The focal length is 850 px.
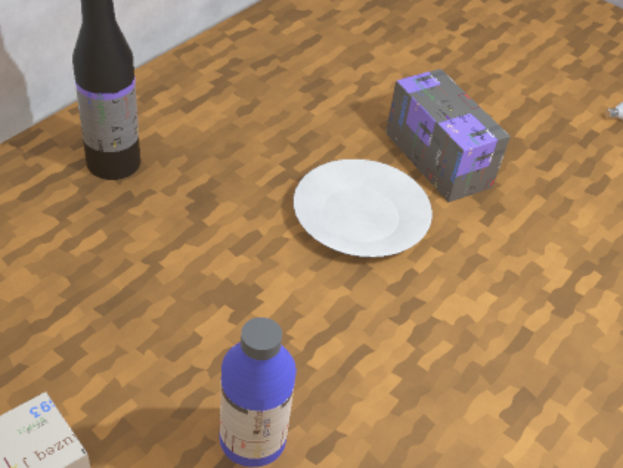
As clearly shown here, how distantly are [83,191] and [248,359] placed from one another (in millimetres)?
376

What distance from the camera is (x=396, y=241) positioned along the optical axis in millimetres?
886

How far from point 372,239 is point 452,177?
11.4cm

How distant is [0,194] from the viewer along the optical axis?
0.896 meters

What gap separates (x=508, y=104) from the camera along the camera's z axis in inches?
42.76

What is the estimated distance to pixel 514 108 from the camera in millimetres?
1081

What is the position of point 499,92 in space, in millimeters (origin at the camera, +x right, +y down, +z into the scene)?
(237, -178, 1102)

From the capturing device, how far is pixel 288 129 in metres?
1.014

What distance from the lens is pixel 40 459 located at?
0.656 m

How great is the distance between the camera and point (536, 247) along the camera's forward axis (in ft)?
3.005

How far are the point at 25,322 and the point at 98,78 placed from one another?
9.65 inches

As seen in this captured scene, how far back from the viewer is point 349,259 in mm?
878

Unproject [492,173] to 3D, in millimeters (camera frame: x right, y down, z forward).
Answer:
(198, -66, 954)

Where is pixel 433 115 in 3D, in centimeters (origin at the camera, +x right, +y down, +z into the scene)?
(13.0, -12.6, 93.2)

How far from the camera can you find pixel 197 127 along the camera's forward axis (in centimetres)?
100.0
